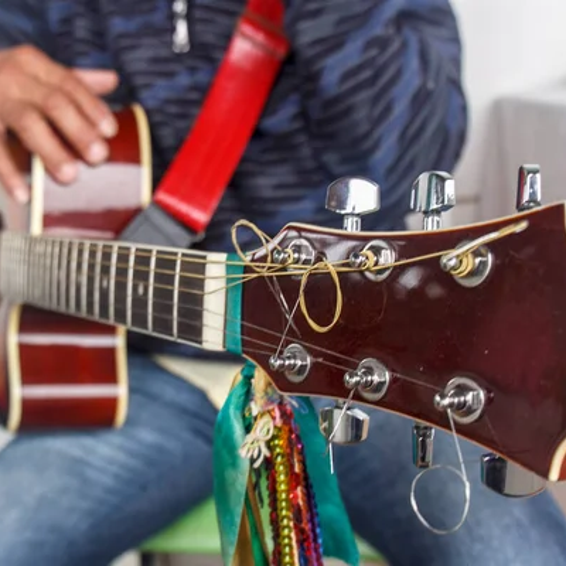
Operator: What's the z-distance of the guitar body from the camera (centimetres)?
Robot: 109.3
